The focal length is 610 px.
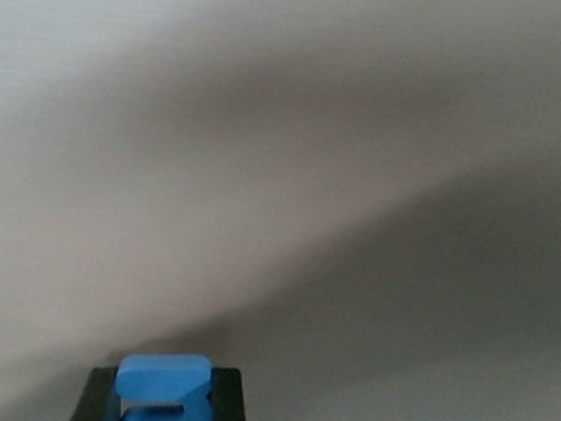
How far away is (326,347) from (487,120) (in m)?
0.07

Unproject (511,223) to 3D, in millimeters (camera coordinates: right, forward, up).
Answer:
(59, 166, -3)

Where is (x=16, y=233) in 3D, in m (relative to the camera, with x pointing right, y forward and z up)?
(-0.070, 0.155, -0.006)

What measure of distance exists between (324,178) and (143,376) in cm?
6.6

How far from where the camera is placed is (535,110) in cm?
15.8

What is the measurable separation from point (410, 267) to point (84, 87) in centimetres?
9.7

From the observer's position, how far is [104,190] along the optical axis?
0.15 metres

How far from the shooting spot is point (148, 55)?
0.476 ft

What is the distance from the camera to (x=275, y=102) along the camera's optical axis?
0.15 metres

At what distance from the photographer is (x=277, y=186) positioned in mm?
157

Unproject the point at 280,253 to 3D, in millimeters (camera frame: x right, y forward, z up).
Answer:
(0, 162, -11)

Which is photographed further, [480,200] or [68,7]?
[480,200]

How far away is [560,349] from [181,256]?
106 mm

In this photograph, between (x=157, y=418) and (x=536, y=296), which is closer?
(x=157, y=418)

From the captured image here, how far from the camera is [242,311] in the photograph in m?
0.17

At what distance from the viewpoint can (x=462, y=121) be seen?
157 mm

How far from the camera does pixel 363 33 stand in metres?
0.15

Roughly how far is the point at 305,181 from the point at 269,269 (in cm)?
2.5

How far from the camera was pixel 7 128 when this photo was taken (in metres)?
0.15

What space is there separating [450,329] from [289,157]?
0.07m

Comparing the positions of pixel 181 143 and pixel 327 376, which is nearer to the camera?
pixel 181 143
